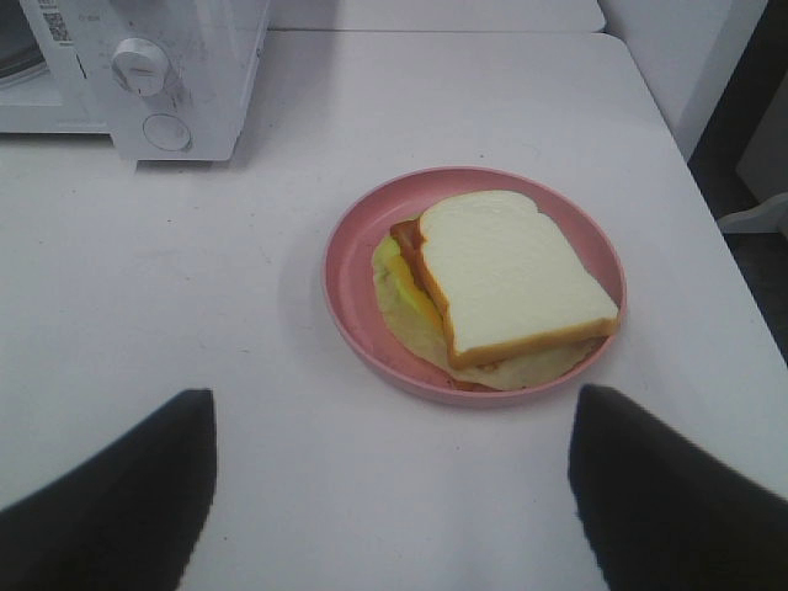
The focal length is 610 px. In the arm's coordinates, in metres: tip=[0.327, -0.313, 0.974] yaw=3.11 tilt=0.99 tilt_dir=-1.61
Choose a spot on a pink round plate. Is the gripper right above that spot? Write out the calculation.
Pink round plate: at (356, 307)
Spot straight below the gripper: below the picture
Gap right in the picture ≈ -0.014 m
Gap up in the picture ≈ 0.190 m
Picture right, in the arm's axes = (cos(yaw), sin(yaw)) = (cos(3.11), sin(3.11)) = (-1.000, 0.032)
Picture up, in the arm's axes = (-sin(yaw), cos(yaw)) = (-0.032, -1.000)
Move = gap right * picture right + gap up * picture up = -0.014 * (-1.000, 0.032) + 0.190 * (-0.032, -1.000) = (0.008, -0.190) m
Target = tip + move = (0.327, -0.313) + (0.008, -0.190) = (0.335, -0.503) m
Length of the move = sqrt(0.008^2 + (-0.190)^2) = 0.190 m
Lined up (within 0.02 m)? 0.190 >= 0.02, so no
